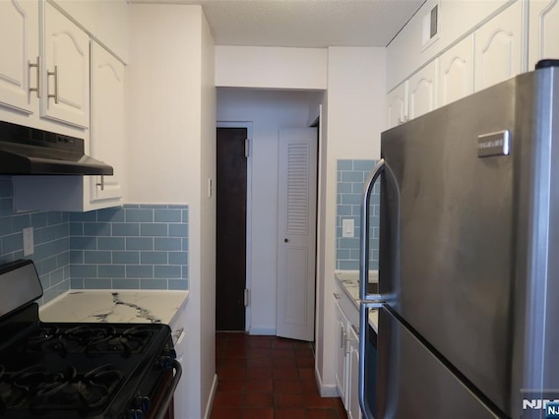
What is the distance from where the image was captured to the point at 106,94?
1815 mm

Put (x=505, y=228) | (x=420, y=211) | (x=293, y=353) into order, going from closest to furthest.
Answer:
(x=505, y=228), (x=420, y=211), (x=293, y=353)

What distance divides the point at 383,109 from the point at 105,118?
1713mm

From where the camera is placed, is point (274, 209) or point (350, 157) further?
point (274, 209)

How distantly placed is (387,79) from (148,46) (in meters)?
1.48

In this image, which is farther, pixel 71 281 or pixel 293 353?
pixel 293 353

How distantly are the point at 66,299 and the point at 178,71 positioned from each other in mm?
1312

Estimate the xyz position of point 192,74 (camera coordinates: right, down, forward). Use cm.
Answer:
(-46, -71, 208)

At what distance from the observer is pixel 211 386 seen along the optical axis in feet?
8.60

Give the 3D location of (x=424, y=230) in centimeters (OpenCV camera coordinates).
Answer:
(34, 5, 93)

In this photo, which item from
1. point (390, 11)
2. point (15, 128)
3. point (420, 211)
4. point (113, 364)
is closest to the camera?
point (420, 211)

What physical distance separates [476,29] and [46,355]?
6.51ft

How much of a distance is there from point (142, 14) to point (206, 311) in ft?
5.46

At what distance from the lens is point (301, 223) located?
3.77 metres

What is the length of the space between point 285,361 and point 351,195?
1.63m

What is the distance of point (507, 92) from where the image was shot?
0.65m

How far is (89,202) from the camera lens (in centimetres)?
163

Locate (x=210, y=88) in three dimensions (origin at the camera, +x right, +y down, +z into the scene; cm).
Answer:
(-43, -74, 242)

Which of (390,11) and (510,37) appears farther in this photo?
(390,11)

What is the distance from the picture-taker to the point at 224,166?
3.91 m

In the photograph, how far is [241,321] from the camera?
402 cm

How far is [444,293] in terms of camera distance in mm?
840

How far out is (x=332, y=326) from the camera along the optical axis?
2.71 m
